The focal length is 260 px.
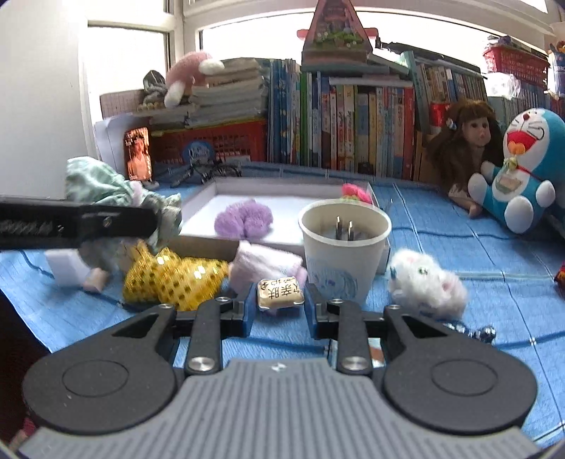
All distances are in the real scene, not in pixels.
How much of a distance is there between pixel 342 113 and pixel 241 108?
241mm

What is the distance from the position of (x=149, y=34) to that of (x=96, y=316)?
0.88m

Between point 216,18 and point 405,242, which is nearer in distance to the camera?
point 405,242

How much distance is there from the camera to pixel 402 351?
0.06 m

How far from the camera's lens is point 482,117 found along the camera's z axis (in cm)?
38.1

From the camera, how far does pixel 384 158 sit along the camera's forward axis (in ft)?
1.99

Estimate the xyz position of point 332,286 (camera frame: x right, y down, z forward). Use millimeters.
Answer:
(42, 49, 205)

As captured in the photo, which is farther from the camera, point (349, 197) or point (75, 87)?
point (75, 87)

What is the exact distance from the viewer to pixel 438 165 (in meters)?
0.49

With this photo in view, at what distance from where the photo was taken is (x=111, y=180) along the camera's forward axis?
13.6cm

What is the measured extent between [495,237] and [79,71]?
3.000 feet

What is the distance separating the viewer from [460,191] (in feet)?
1.41

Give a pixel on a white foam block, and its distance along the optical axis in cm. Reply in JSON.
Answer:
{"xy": [65, 270], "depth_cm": 24.4}

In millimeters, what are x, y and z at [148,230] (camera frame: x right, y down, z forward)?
(-76, 3, 139)

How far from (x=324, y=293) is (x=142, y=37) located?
0.91 meters

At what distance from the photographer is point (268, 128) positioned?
2.015ft

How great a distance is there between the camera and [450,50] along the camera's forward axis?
0.53m

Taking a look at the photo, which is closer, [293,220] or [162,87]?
[293,220]
